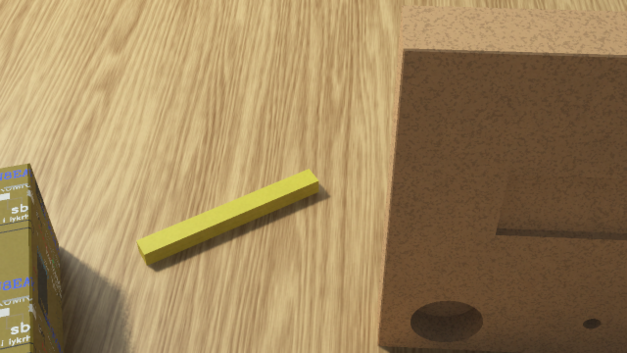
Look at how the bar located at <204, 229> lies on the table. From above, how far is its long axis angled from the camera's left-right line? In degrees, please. Roughly 30°.
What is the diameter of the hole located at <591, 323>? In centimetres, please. Roughly 0.7 cm.
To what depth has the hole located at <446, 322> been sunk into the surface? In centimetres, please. Roughly 1.2 cm.
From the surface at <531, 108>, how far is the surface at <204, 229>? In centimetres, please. Roughly 17.1 cm.
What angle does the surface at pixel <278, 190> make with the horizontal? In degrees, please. Roughly 1°.
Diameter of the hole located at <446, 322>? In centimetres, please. Roughly 2.7 cm.
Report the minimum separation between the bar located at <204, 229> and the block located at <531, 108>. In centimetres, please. Roughly 6.6 cm.
